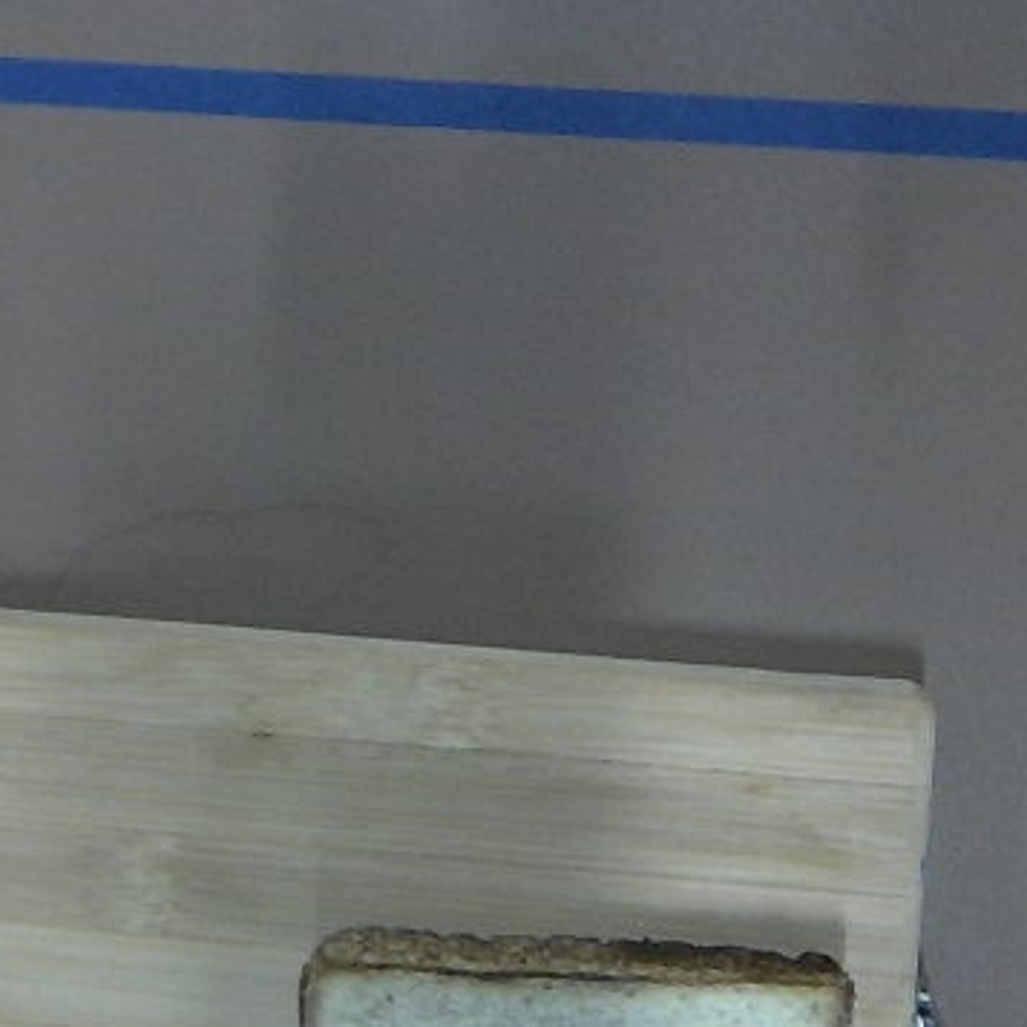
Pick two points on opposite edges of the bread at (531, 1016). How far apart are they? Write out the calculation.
True size ≈ 10.8 cm
Opposite edges: (303, 1016), (847, 1016)
Size in pixels = 847 - 303 = 544 px
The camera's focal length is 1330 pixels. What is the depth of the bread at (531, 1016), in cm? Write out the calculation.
Distance from the camera = focal length * true size / size in pixels = 1330 * 10.8 / 544 = 26.4 cm
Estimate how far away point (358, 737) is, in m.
0.277
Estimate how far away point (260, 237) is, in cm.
29.2
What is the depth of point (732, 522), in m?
0.286
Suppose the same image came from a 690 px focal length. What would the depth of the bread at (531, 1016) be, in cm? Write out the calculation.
Distance from the camera = focal length * true size / size in pixels = 690 * 10.8 / 544 = 13.7 cm
